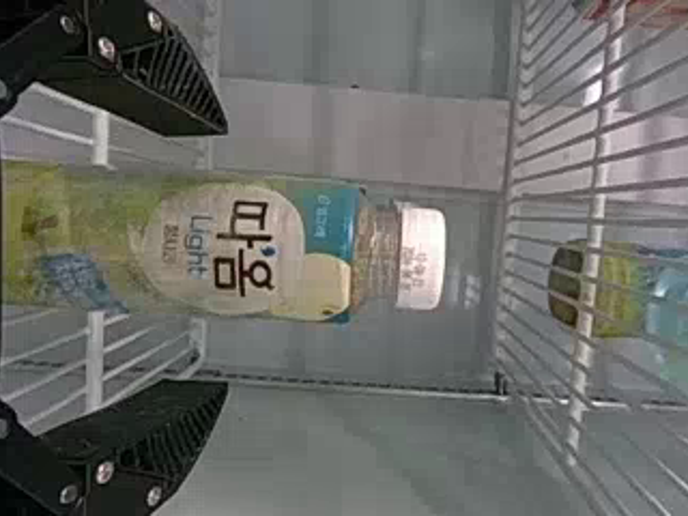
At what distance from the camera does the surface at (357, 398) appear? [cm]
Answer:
40.5 centimeters from the camera.
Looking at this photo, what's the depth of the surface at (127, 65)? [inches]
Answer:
The camera is 5.3 inches from the surface at (127, 65).
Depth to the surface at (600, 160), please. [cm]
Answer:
24.8 centimeters.
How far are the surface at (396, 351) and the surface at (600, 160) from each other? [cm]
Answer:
~26.6 centimeters
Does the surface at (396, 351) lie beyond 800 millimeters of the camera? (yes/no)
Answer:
No
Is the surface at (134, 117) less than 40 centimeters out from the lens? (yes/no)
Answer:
Yes
